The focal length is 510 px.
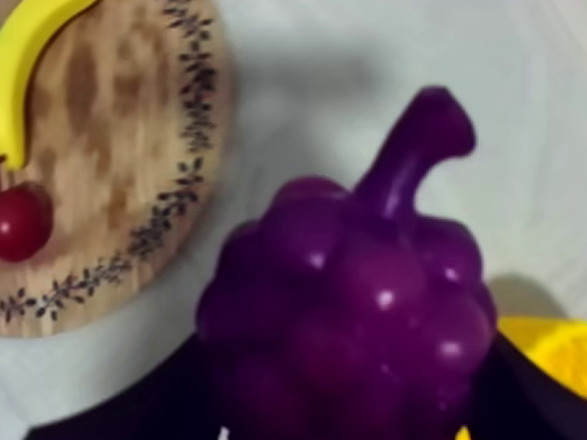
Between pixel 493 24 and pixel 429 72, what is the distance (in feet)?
0.24

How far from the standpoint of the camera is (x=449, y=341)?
3.63 inches

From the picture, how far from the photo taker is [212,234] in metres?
0.33

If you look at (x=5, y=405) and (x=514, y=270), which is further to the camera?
(x=514, y=270)

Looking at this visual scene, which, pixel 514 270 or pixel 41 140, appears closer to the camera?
pixel 41 140

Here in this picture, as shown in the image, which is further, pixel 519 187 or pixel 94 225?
pixel 519 187

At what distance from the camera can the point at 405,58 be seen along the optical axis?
346mm

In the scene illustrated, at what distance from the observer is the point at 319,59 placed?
337mm

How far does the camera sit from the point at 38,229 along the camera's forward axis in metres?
0.28

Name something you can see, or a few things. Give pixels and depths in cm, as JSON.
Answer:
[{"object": "board", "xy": [107, 146], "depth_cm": 31.8}]

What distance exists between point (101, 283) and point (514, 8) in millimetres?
371

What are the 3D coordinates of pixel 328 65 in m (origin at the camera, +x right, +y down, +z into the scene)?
(0.023, -0.106, 0.338)

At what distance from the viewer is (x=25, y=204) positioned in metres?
0.28

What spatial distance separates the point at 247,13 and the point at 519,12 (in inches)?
8.55

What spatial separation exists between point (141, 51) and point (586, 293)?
39.7 cm

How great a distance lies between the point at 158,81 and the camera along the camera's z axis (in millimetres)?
318

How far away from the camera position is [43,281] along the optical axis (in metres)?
0.31

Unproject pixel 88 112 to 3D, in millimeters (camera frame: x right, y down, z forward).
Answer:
(-139, -71, 316)
